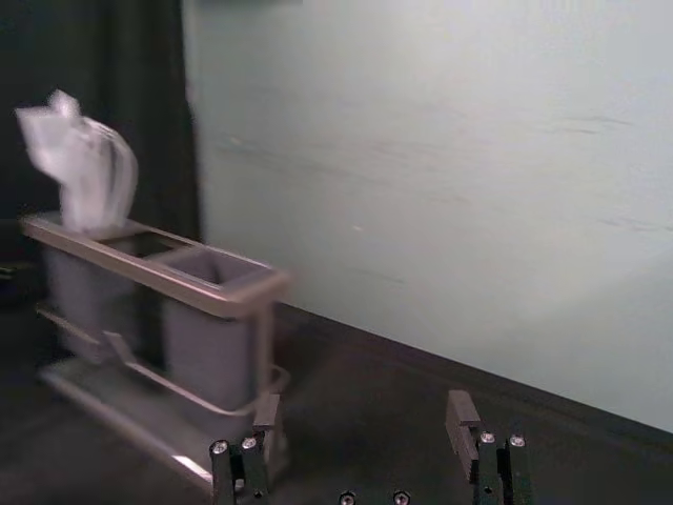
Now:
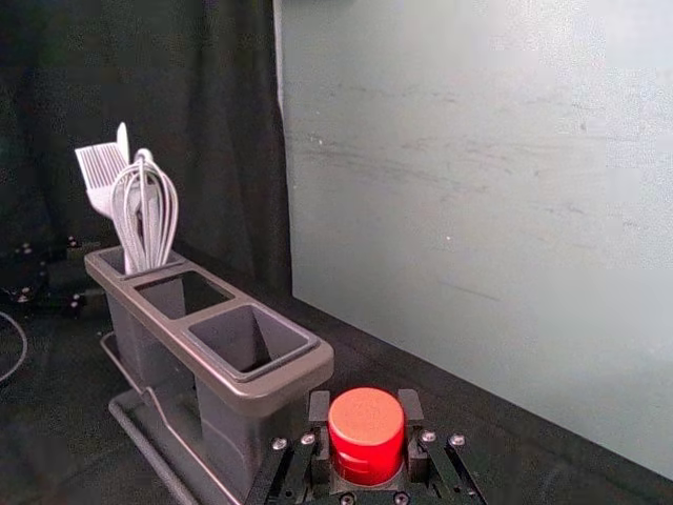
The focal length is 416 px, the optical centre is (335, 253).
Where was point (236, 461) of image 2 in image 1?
[207, 375]
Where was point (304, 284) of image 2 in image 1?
hidden
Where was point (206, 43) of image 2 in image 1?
[116, 35]
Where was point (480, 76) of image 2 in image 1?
[381, 85]
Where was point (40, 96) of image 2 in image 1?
out of view
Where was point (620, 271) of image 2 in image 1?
[495, 249]
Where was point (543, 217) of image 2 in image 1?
[435, 206]
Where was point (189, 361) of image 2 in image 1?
[168, 286]
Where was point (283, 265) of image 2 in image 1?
hidden
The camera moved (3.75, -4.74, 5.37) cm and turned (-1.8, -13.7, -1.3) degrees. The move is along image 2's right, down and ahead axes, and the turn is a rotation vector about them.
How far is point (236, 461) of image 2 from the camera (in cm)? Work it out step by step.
In image 1: (207, 375)
Lens distortion: small
Without the rotation = (207, 375) rotated by (1.8, 13.7, 1.3) degrees = (308, 354)
Shift in y = 354 - 461 = -107 px
Pixels from centre = 354 - 253 = 101 px
Depth = (focal length * move down - pixels from centre * move ahead) / shift = (416 * (-4.74) - 101 * 5.37) / (-107) = (-1971.84 - 542.37) / (-107) = -2514.21 / (-107) = 23.5 cm
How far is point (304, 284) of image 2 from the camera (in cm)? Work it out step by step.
In image 1: hidden, so can't triangulate
Estimated depth ≈ 107.9 cm
